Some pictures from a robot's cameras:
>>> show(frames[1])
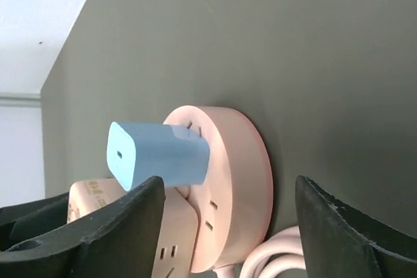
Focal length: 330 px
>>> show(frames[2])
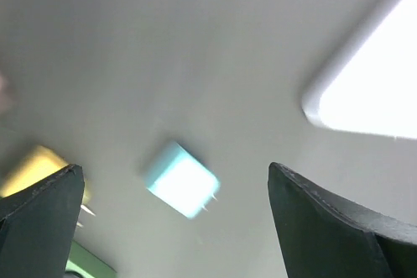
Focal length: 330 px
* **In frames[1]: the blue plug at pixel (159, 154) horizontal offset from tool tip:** Left: 0.04 metres
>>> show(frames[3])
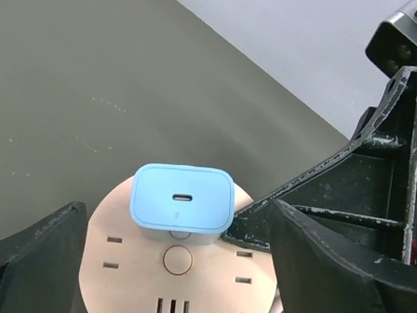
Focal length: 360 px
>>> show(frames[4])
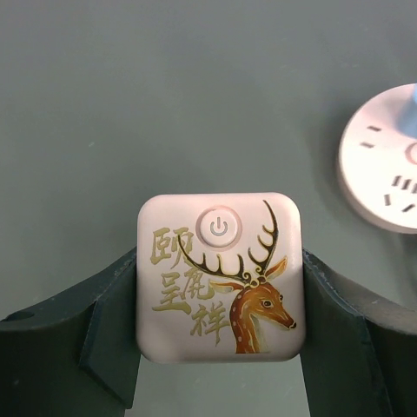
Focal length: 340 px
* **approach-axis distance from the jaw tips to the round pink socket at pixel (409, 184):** 0.07 metres
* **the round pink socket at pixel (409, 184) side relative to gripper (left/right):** Right
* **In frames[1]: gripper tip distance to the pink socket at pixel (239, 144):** 0.03 metres
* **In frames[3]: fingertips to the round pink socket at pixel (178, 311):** 0.05 metres
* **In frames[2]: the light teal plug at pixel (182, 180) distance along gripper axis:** 0.05 metres
